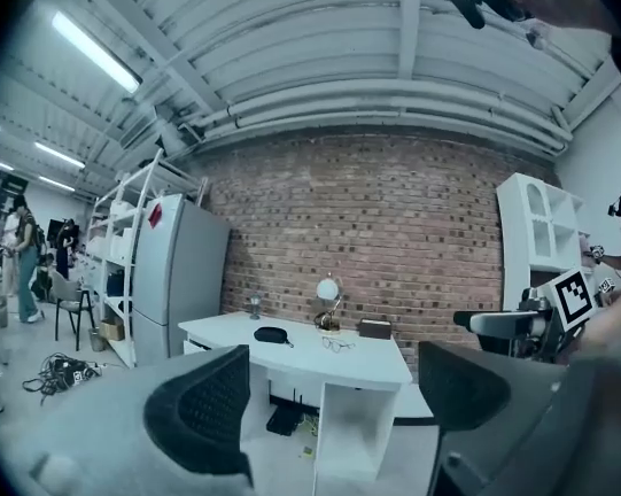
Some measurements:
[request] What's the depth of point 339,179 in this frame? Reply in plain English.
[reply] The distance from the camera to point 339,179 is 1.37 metres.
[request] Point 441,249 is how far from the camera? Reply in plain English.
[reply] The photo places point 441,249 at a depth of 1.03 metres.
[request] Compute the depth of point 317,111 in camera coordinates. Reply in plain English.
[reply] Point 317,111 lies at roughly 1.37 metres from the camera.
[request] Check whether point 442,272 lies at a greater depth than point 214,281. Reply YES or NO.
[reply] NO
[request] Measure the straight-line distance from point 214,281 to point 339,179. Reply in plain English.
[reply] The actual distance between point 214,281 and point 339,179 is close to 1.33 metres.
[request] Estimate how far from the lens point 359,178 is. Reply in plain English.
[reply] Point 359,178 sits 1.32 metres from the camera.
[request] Where along the depth axis is point 458,195, counting from the camera? Reply in plain English.
[reply] Judging by eye, point 458,195 is 1.05 metres from the camera.
